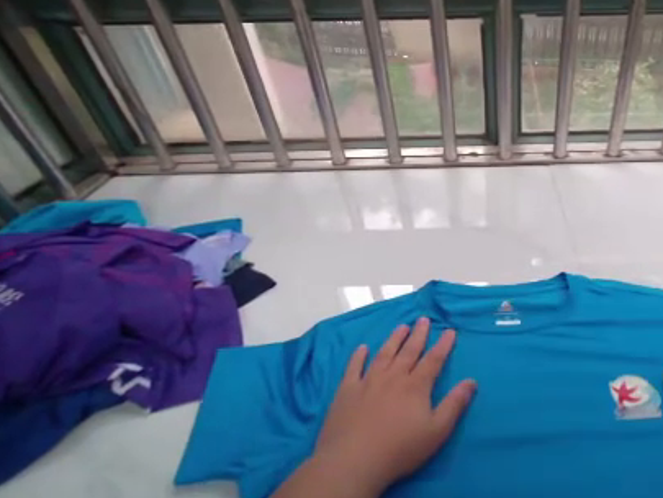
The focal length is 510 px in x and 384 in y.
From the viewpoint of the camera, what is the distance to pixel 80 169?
109.1 cm

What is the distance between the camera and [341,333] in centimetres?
64.9

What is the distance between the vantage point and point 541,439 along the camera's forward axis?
0.503m

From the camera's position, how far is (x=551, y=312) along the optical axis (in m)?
0.608

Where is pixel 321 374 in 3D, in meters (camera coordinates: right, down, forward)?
(0.000, 0.165, 0.625)

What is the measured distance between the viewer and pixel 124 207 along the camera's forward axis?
885mm

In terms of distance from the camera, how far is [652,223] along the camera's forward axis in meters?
0.975

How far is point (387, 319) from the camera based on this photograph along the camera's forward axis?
65.2 centimetres

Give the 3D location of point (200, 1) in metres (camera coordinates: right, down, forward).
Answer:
(-0.208, -0.491, 0.779)

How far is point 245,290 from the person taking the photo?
74.0 centimetres

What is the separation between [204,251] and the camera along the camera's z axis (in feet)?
2.559
